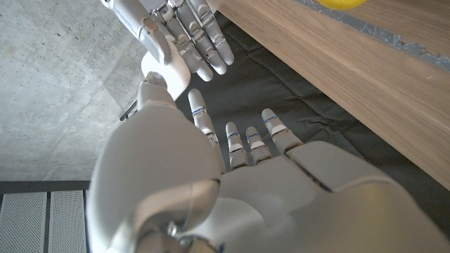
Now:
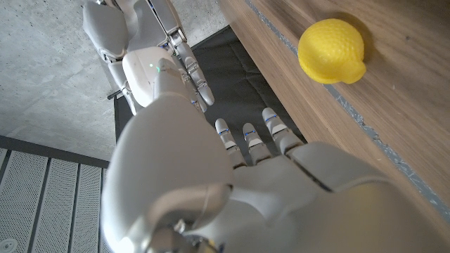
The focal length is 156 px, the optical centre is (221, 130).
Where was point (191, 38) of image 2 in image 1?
hidden
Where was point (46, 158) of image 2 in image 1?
[80, 191]
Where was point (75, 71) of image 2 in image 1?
[85, 102]
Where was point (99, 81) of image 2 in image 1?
[109, 106]
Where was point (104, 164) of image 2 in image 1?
hidden
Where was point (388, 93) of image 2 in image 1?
out of view
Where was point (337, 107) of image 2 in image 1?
[363, 40]
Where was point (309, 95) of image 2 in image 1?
[325, 43]
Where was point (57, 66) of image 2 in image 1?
[69, 102]
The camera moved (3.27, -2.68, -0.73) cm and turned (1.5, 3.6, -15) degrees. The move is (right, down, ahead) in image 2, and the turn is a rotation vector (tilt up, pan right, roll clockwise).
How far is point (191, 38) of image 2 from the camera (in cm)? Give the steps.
Same point in image 1: hidden, so can't triangulate
Estimated depth ≈ 88.7 cm
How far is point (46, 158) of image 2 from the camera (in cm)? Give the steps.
Same point in image 1: (80, 191)
Lens distortion: small, but non-square pixels can throw off triangulation
Estimated depth ≈ 109.3 cm
